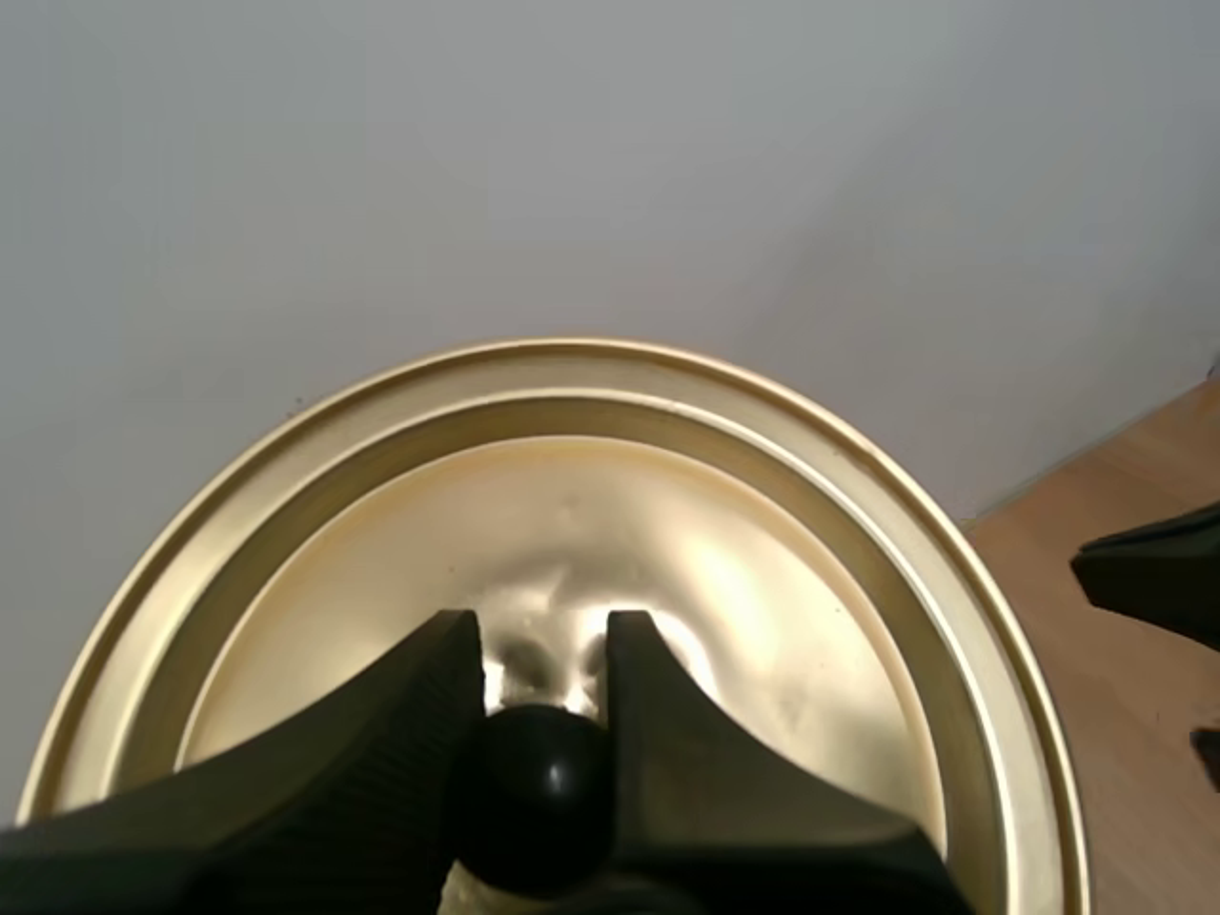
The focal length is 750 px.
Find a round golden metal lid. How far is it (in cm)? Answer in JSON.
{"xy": [544, 485], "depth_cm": 14.9}
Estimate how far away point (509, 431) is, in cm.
15.0
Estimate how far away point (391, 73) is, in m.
0.202
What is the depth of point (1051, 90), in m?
0.334
